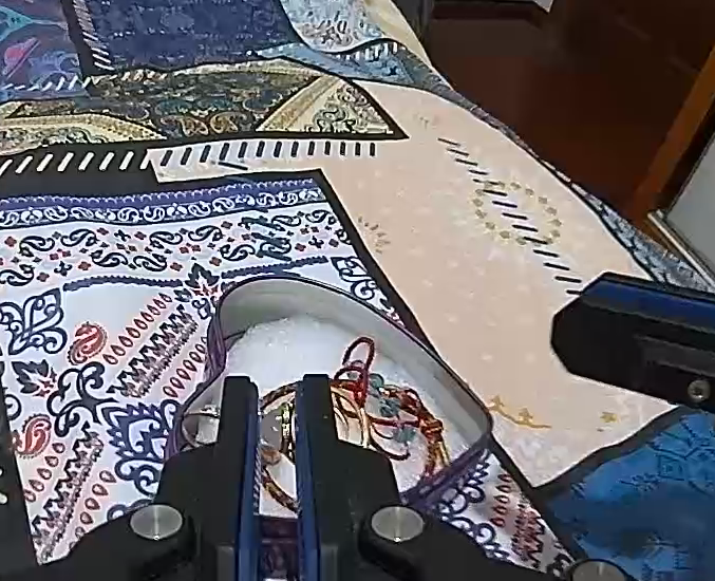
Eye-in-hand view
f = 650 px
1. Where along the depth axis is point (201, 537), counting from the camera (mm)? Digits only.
83
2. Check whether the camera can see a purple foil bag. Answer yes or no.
No.
